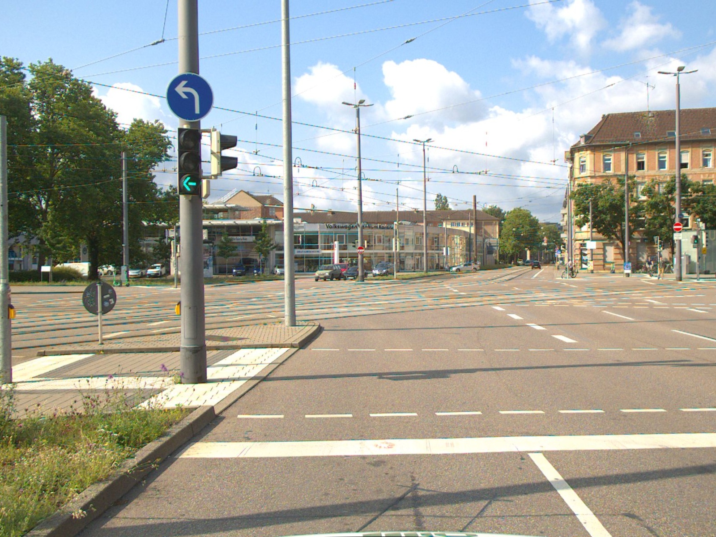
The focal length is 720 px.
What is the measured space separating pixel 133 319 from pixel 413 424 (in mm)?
16340

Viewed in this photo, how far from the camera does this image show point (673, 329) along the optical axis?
1782 centimetres

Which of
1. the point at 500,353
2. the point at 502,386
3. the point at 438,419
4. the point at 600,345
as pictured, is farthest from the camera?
the point at 600,345

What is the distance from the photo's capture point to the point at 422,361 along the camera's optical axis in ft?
38.7

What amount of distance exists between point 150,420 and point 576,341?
36.0 feet

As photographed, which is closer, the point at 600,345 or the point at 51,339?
the point at 600,345

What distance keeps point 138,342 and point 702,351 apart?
10.7 m

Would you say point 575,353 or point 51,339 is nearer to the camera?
point 575,353

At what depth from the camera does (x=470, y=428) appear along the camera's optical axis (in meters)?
6.87

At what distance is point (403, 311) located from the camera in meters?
23.2

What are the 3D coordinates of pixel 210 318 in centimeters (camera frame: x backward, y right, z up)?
(-2095, -423, -138)

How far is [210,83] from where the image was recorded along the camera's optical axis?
9.40m

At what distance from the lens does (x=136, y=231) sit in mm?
75307

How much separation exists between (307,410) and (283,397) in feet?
2.71

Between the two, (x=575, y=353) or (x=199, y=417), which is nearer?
(x=199, y=417)

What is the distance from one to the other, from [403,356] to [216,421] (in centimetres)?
580

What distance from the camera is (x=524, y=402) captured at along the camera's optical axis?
827cm

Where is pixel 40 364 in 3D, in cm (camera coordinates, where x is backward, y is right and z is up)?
(-1199, -518, -150)

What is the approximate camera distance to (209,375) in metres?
10.2

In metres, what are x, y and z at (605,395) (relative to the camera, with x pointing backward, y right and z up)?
(-8.77, 3.03, -1.48)

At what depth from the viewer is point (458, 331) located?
56.2 feet

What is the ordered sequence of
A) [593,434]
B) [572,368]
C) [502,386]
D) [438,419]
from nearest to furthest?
1. [593,434]
2. [438,419]
3. [502,386]
4. [572,368]

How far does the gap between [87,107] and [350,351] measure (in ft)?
215
